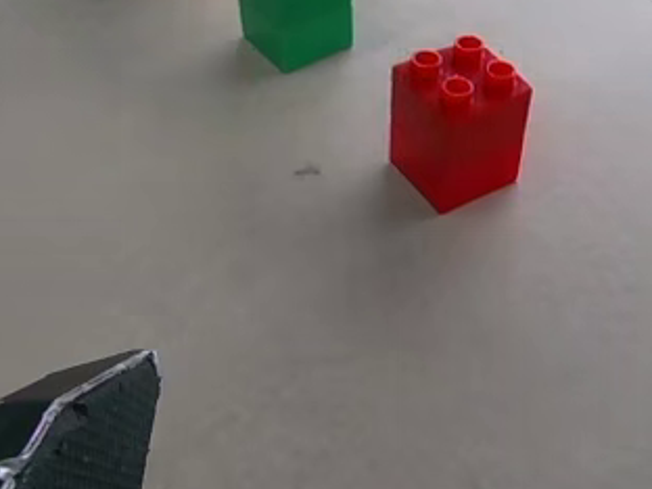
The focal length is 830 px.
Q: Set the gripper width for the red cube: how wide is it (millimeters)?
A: 38 mm.
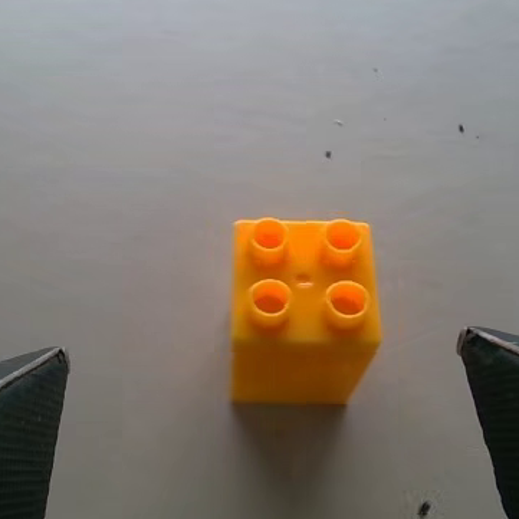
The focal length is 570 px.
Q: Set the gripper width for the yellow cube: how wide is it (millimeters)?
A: 32 mm.
